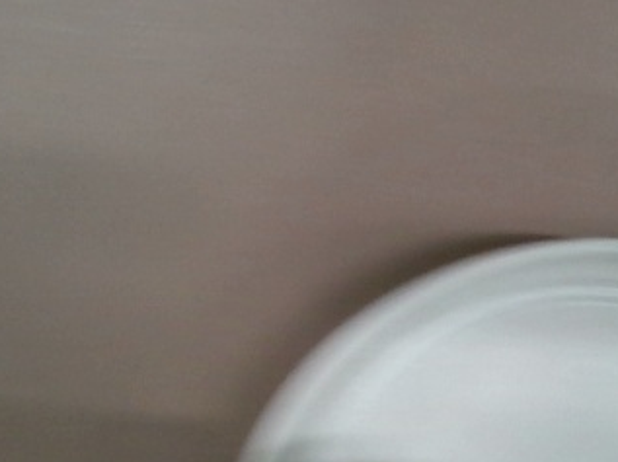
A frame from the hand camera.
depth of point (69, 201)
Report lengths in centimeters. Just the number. 22.3
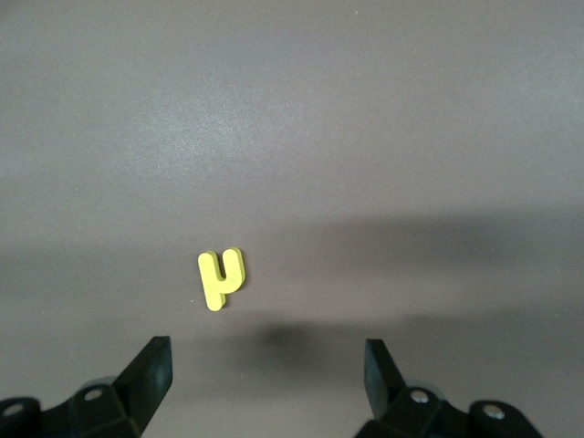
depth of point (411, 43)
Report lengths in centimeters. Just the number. 18.2
